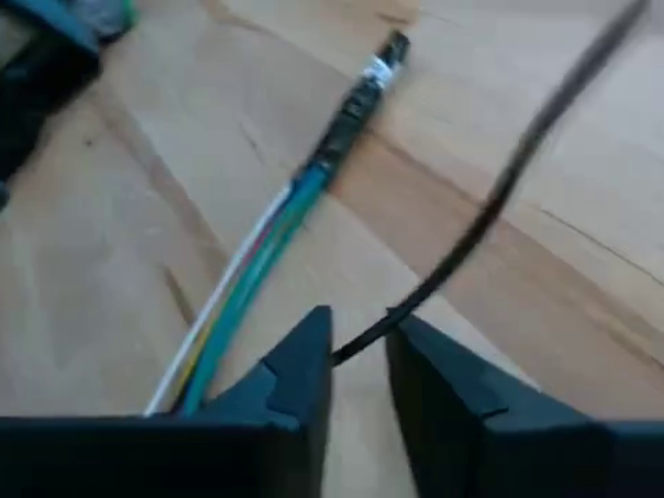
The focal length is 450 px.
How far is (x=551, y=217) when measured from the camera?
0.128 metres

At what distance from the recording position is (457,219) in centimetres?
14.0

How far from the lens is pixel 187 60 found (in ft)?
0.869

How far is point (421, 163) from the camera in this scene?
15.7cm

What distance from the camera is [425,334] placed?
0.089 metres

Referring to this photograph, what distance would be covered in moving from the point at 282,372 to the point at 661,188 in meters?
0.112

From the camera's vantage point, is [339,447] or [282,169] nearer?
[339,447]

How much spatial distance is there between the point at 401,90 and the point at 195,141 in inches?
4.10

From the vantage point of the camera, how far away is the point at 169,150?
0.227 meters

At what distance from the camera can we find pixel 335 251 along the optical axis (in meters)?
0.153

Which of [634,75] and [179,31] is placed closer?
[634,75]

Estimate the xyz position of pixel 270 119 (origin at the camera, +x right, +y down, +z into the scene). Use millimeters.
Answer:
(-28, -59, 204)

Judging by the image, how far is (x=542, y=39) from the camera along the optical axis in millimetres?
161

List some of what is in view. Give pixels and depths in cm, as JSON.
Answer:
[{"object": "thin black strap", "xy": [493, 210], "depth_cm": 13.7}]

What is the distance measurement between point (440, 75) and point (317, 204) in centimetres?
6.9

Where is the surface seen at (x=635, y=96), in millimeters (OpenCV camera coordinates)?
(91, -46, 136)

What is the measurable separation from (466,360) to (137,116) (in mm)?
247

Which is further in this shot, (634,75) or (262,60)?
(262,60)
